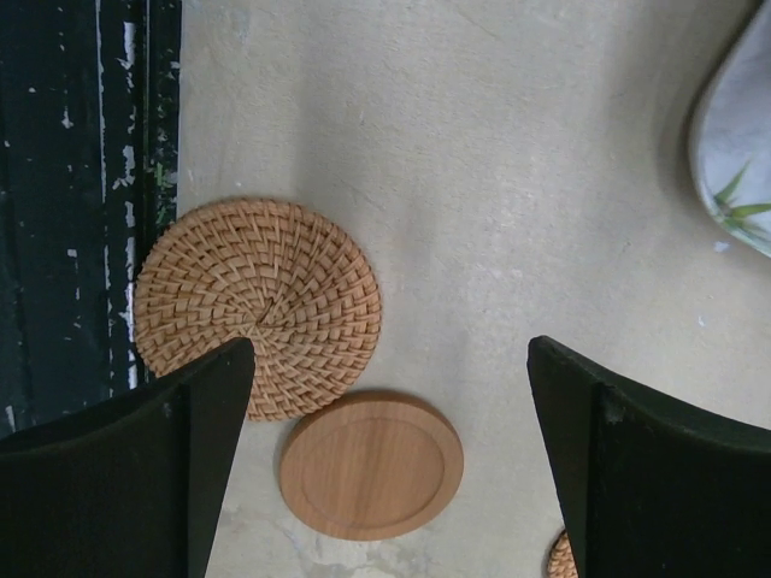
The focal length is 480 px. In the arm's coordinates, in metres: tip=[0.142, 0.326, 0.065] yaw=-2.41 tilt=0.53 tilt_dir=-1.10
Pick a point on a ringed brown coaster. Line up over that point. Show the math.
Ringed brown coaster: pixel (258, 270)
Spot straight below the gripper: (373, 292)
Error right in the image: about -0.045 m
Error up in the image: about 0.011 m
Image right, in the arm's axes = (cos(yaw), sin(yaw)) = (cos(-2.41), sin(-2.41)) = (-0.744, -0.668)
Image up, in the arm's axes = (-sin(yaw), cos(yaw)) = (0.668, -0.744)
Move = error right * image right + error up * image up = -0.045 * (-0.744, -0.668) + 0.011 * (0.668, -0.744) = (0.041, 0.022) m
New position = tip + move = (0.142, 0.326) + (0.041, 0.022) = (0.183, 0.348) m
Length of the move = sqrt(0.041^2 + 0.022^2) = 0.047 m
Already lined up (within 0.02 m)? 0.047 >= 0.02, so no
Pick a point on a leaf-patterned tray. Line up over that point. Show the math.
Leaf-patterned tray: pixel (731, 123)
Spot straight below the gripper: (373, 292)
Error right in the image: about 0.141 m
Error up in the image: about 0.063 m
Image right, in the arm's axes = (cos(yaw), sin(yaw)) = (cos(-2.41), sin(-2.41)) = (-0.744, -0.668)
Image up, in the arm's axes = (-sin(yaw), cos(yaw)) = (0.668, -0.744)
Move = error right * image right + error up * image up = 0.141 * (-0.744, -0.668) + 0.063 * (0.668, -0.744) = (-0.063, -0.141) m
New position = tip + move = (0.142, 0.326) + (-0.063, -0.141) = (0.079, 0.185) m
Length of the move = sqrt((-0.063)^2 + (-0.141)^2) = 0.154 m
Already lined up (within 0.02 m)? 0.154 >= 0.02, so no
